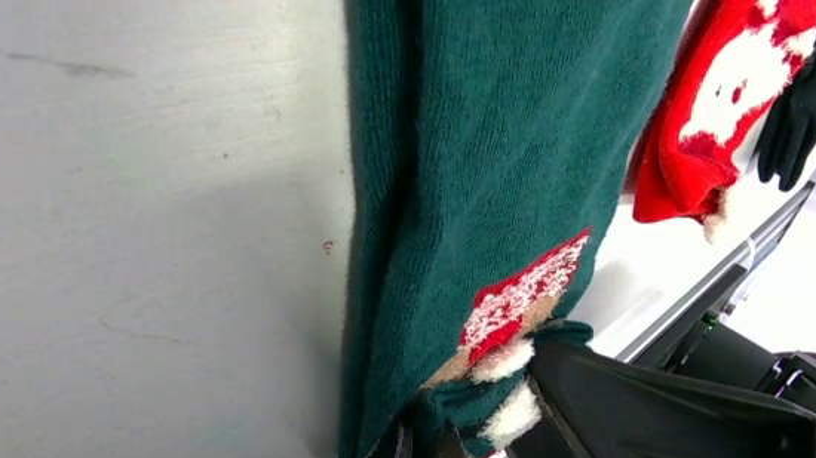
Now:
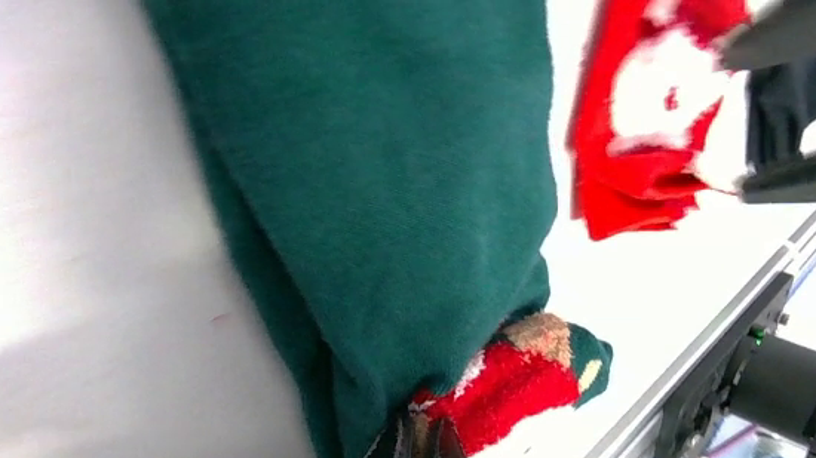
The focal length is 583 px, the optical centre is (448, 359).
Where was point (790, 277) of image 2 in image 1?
[744, 271]
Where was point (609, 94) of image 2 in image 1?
[705, 72]
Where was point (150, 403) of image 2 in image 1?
[248, 328]
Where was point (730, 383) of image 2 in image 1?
[677, 362]
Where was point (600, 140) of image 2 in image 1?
[677, 119]
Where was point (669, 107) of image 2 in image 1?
[734, 99]
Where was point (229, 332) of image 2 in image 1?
[334, 262]
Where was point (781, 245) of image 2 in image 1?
[743, 240]
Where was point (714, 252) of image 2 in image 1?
[701, 239]
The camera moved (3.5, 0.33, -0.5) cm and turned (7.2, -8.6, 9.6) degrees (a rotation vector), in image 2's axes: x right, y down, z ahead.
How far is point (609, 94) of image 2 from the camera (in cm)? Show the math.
Same point in image 1: (705, 72)
Lens distortion: small
Corrected for the turn = (705, 72) rotated by (-7.2, 8.6, -9.6) degrees = (750, 95)
Parallax in x = 750 − 609 = 141 px
Pixels from centre = 750 − 448 = 302 px
Depth = (focal length × move right − pixels from centre × move ahead) / parallax = (583 × 3.5 − 302 × (-0.5)) / 141 = (2040.5 − (-151)) / 141 = 2191.5 / 141 = 15.5 cm
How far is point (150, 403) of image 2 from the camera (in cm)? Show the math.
Same point in image 1: (248, 328)
Lens distortion: small
Corrected for the turn = (248, 328) rotated by (-7.2, 8.6, -9.6) degrees = (345, 426)
Parallax in x = 345 − 150 = 195 px
Pixels from centre = 345 − 448 = -103 px
Depth = (focal length × move right − pixels from centre × move ahead) / parallax = (583 × 3.5 − (-103) × (-0.5)) / 195 = (2040.5 − 51.5) / 195 = 1989 / 195 = 10.2 cm
